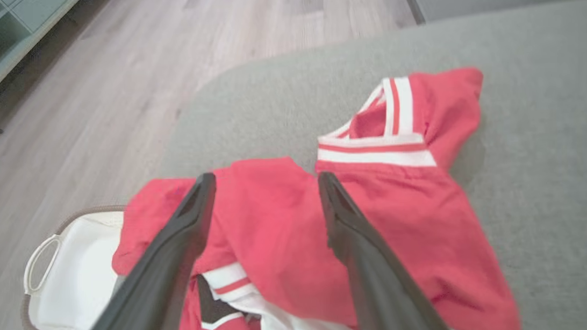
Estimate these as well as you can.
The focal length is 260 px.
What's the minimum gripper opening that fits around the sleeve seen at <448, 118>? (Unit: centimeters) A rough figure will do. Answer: 3
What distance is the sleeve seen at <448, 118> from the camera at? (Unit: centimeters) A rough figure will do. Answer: 15
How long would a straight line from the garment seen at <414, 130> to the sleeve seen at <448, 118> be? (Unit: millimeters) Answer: 23
